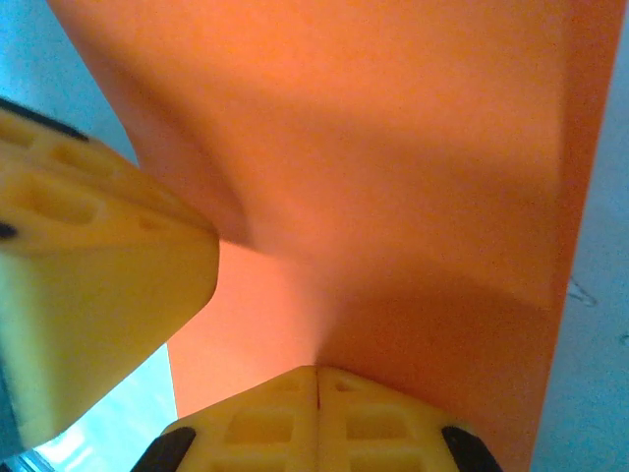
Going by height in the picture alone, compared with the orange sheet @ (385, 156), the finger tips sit lower.
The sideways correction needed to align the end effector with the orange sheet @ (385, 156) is 1 centimetre to the right.
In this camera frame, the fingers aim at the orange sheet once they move up.
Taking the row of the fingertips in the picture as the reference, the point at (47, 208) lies above it.
